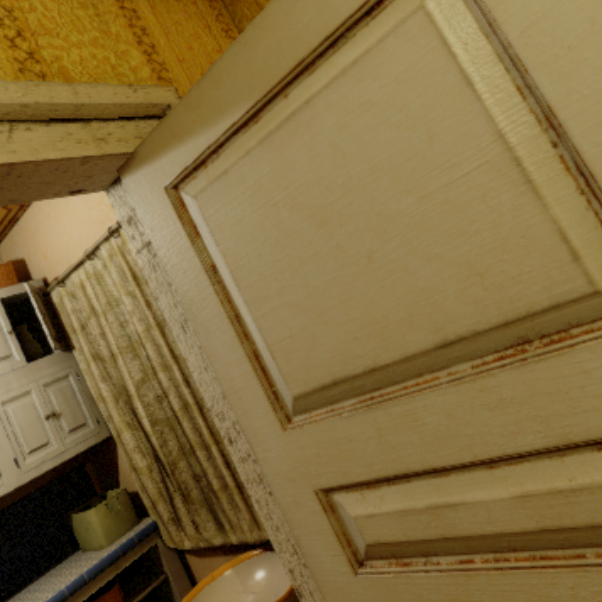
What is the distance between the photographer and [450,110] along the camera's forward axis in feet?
3.11

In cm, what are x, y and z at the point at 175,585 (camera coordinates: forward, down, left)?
(320, 163, 75)

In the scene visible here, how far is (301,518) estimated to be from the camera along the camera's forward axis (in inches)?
56.0

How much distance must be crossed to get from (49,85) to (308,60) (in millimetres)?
651

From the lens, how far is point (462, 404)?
1.10m

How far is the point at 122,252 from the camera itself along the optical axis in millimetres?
2714

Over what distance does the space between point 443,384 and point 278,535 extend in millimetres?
723

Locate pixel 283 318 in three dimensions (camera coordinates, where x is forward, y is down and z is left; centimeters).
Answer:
(128, 4, 5)

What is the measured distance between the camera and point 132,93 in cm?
142

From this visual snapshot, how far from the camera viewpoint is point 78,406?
3266 millimetres

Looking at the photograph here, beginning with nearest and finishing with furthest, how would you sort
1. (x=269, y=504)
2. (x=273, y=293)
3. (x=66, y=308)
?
(x=273, y=293) < (x=269, y=504) < (x=66, y=308)

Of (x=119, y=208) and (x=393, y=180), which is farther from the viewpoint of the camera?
(x=119, y=208)

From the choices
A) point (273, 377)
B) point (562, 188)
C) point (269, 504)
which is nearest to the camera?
point (562, 188)

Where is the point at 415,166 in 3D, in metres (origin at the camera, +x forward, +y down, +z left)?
(1.01, -0.25, -0.20)

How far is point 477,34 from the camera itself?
0.91 m

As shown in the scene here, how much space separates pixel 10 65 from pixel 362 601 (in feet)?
5.18

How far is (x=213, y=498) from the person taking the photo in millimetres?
2842

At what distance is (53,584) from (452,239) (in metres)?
2.97

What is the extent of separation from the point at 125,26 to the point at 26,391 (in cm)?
228

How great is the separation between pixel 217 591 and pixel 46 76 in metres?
2.47

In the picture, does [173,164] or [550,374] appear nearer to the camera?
[550,374]

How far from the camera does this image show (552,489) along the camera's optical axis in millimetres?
1054

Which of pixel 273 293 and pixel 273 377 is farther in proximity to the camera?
pixel 273 377
